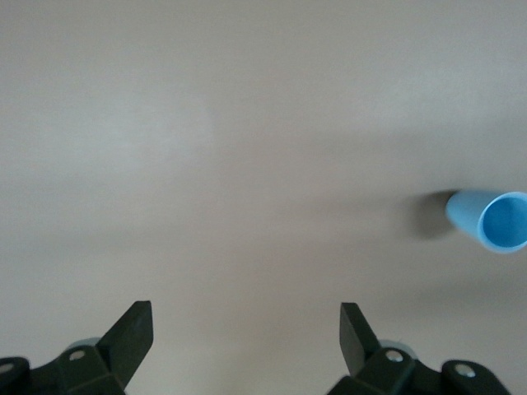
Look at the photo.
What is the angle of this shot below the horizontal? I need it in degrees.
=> 80°
